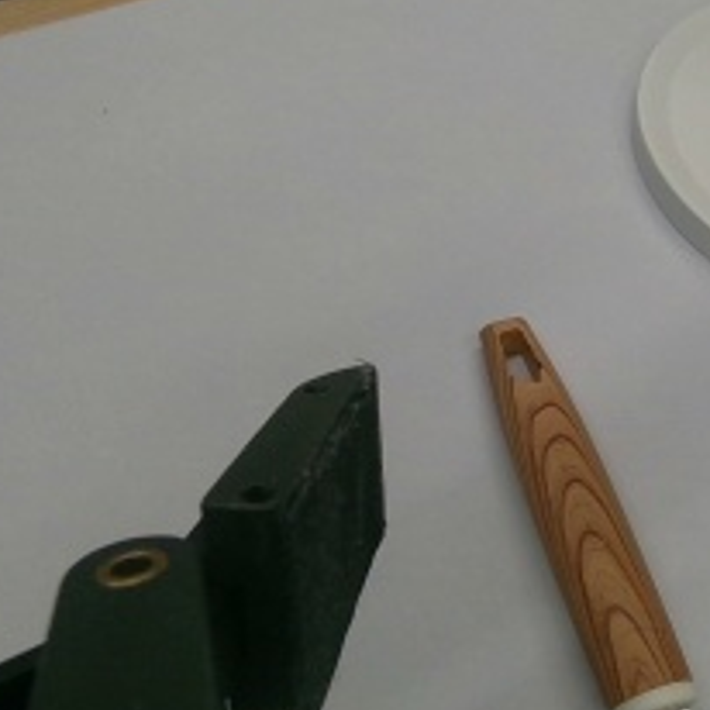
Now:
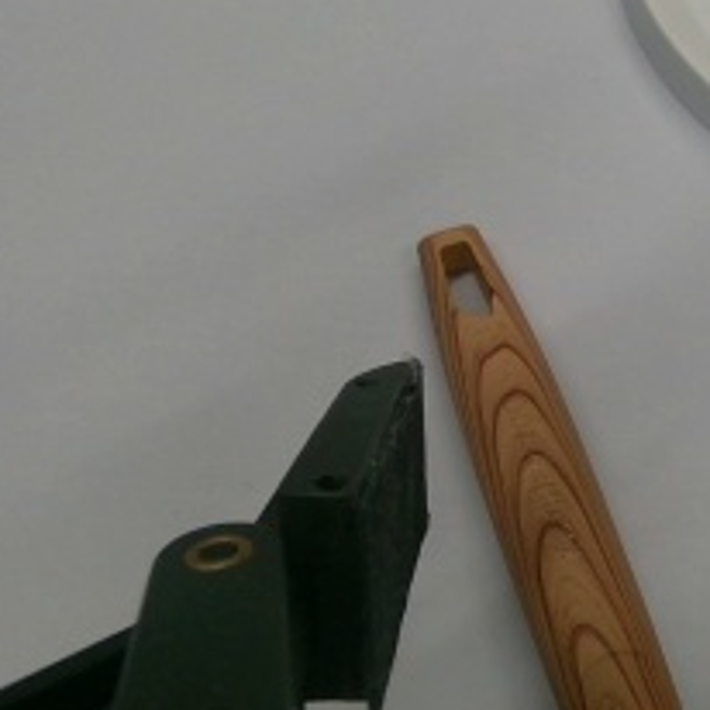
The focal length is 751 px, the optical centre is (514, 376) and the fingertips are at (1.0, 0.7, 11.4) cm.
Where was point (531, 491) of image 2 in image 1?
[573, 508]
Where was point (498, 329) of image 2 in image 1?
[544, 391]
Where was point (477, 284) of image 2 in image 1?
[525, 362]
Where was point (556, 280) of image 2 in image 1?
[588, 364]
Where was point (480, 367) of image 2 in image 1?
[532, 419]
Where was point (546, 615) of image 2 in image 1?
[584, 599]
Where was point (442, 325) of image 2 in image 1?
[501, 391]
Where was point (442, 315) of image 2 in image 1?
[501, 384]
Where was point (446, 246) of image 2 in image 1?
[503, 332]
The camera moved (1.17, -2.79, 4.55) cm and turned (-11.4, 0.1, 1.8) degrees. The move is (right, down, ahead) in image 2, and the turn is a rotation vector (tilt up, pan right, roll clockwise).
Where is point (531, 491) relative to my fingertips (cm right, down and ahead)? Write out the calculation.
Same point in image 1: (573, 508)
Lens distortion: small
Corrected for the turn = (573, 508) rotated by (11.4, -0.1, -1.8) degrees = (573, 355)
Shift in y = 355 - 491 = -136 px
Pixels from centre = 355 - 376 = -21 px
Depth = (focal length · move down - pixels from centre · move ahead) / shift = (751 · (-2.79) - (-21) · 4.55) / (-136) = (-2095.29 - (-95.55)) / (-136) = -1999.74 / (-136) = 14.7 cm
Right of the camera = (x - centre x) · depth / focal length = (531 - 514) · 14.7 / 751 = 0.3 cm
Down from the camera = (y - centre y) · depth / focal length = (491 - 376) · 14.7 / 751 = 2.3 cm
Offset = (right, down, depth) - fingertips = (0.3, 2.3, 14.7) - (1.0, 0.7, 11.4) = (-0.7, 1.6, 3.3) cm
If I closed now, would that point be between the fingertips? no
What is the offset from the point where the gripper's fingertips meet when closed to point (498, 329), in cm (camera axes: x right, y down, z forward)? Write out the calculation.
Same point in image 1: (544, 391)
Lens distortion: small
Corrected for the turn = (544, 391) rotated by (11.4, -0.1, -1.8) degrees = (541, 239)
Shift in y = 239 - 329 = -90 px
Pixels from centre = 239 - 376 = -137 px
Depth = (focal length · move down - pixels from centre · move ahead) / shift = (751 · (-2.79) - (-137) · 4.55) / (-90) = (-2095.29 - (-623.35)) / (-90) = -1471.94 / (-90) = 16.4 cm
Right of the camera = (x - centre x) · depth / focal length = (498 - 514) · 16.4 / 751 = -0.3 cm
Down from the camera = (y - centre y) · depth / focal length = (329 - 376) · 16.4 / 751 = -1.0 cm
Offset = (right, down, depth) - fingertips = (-0.3, -1.0, 16.4) - (1.0, 0.7, 11.4) = (-1.3, -1.7, 5.0) cm
If I closed now, would that point be between the fingertips? no
